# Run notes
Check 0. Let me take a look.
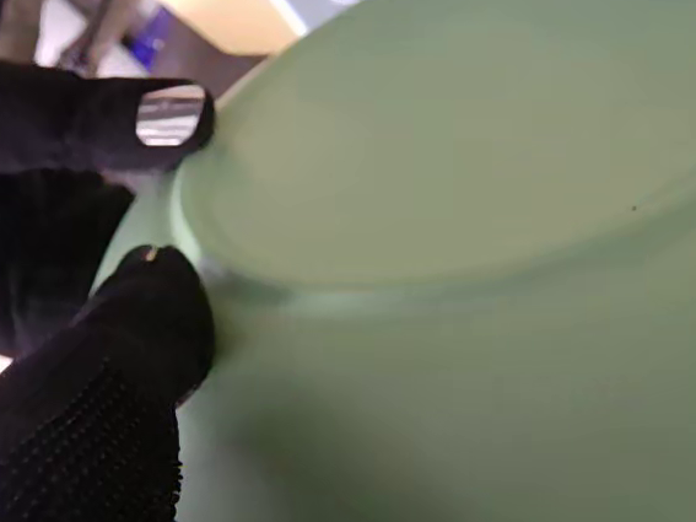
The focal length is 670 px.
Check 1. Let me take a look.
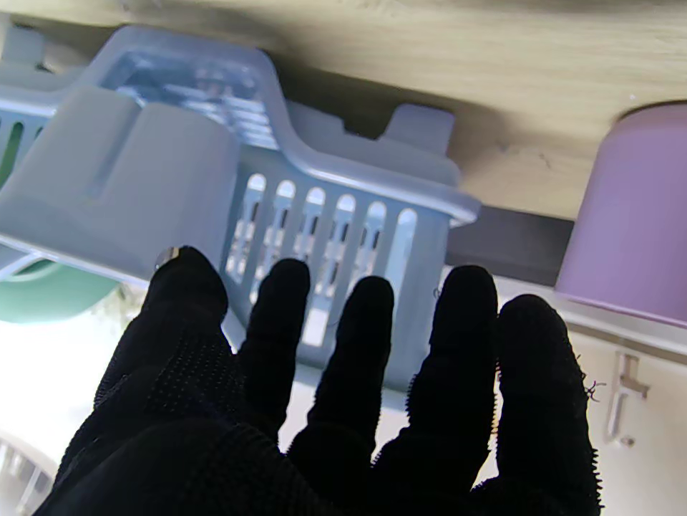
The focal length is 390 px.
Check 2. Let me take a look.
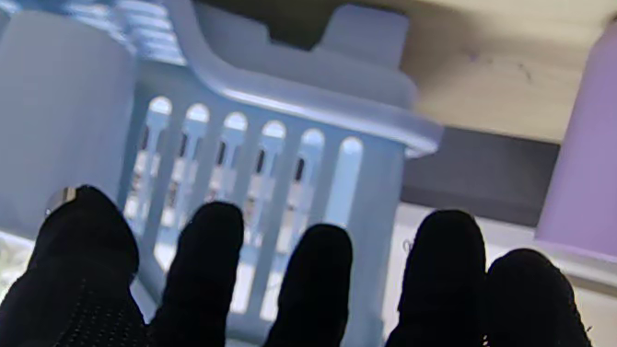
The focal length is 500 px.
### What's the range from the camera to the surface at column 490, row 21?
Approx. 27 centimetres.

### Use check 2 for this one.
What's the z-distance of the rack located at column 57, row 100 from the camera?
Approx. 20 centimetres.

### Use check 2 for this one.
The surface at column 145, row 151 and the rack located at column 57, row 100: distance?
Approx. 6 centimetres.

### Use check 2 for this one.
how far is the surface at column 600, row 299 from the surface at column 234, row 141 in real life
Approx. 44 centimetres.

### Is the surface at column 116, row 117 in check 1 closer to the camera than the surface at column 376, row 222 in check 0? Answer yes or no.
No.

